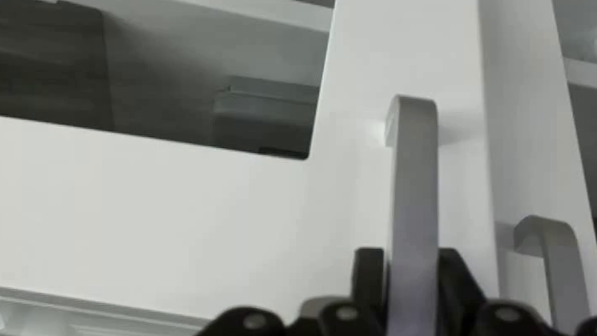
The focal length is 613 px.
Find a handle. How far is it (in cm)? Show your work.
Position in the image: (414, 176)
Opposite edges: (390, 235), (438, 235)
Apparent span = 438 - 390 = 48 px
Real span ≈ 1.3 cm
Distance from the camera = focal length · real span / apparent span = 613 · 1.3 / 48 = 16.6 cm
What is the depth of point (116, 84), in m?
0.476
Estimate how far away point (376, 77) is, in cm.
22.7
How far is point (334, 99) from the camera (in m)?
0.218
